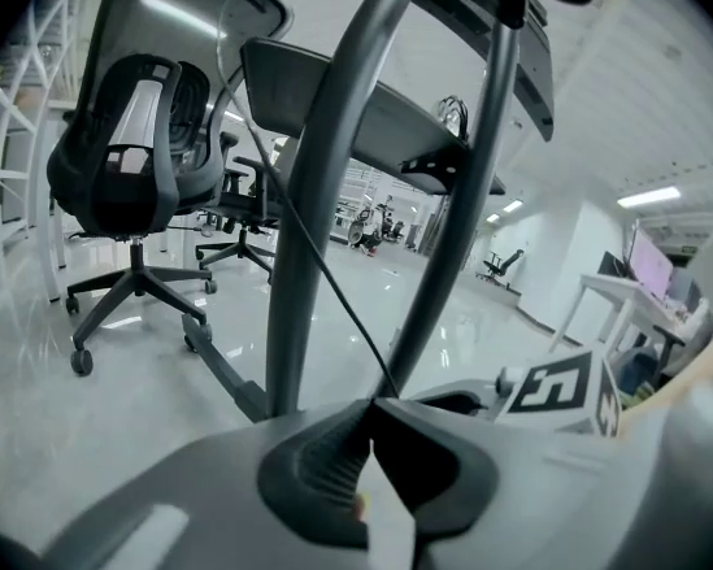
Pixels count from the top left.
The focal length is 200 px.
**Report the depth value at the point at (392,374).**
Somewhere near 31.1 cm.

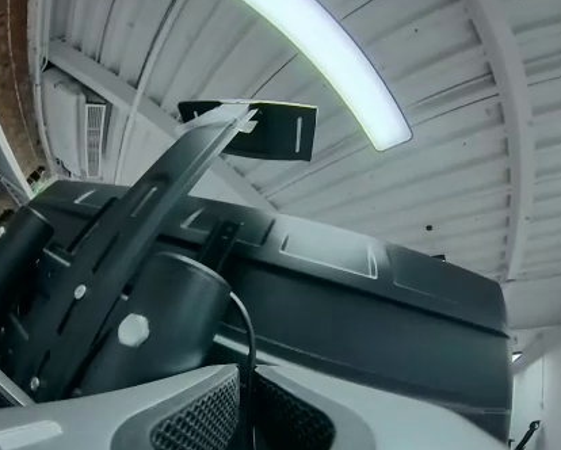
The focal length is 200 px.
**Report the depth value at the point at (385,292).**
Somewhere near 25.3 cm.

